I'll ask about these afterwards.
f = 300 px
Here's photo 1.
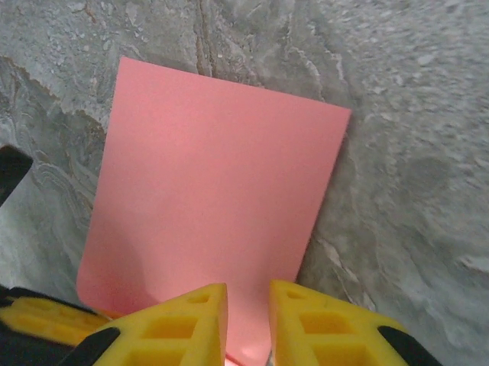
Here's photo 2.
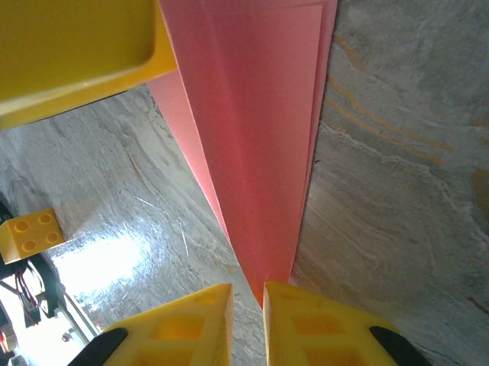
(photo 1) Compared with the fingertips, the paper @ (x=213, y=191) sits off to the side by 1.3 centimeters left.
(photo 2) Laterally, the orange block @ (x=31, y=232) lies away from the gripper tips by 16.8 centimeters left.
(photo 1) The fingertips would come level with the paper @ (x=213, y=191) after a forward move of 3.4 centimeters.
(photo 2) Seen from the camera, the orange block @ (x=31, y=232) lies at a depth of 23.1 centimeters.
